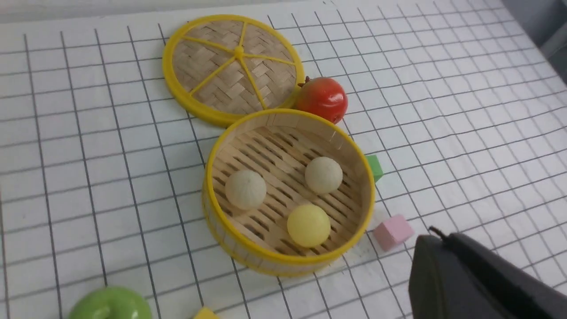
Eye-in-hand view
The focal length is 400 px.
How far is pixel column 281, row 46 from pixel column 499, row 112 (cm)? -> 42.5 centimetres
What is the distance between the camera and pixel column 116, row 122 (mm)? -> 556 millimetres
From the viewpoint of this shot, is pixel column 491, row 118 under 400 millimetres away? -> no
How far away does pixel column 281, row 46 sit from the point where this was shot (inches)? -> 26.3 inches
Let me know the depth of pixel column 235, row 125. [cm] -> 52.4 centimetres
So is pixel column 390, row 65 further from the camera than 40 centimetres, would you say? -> yes
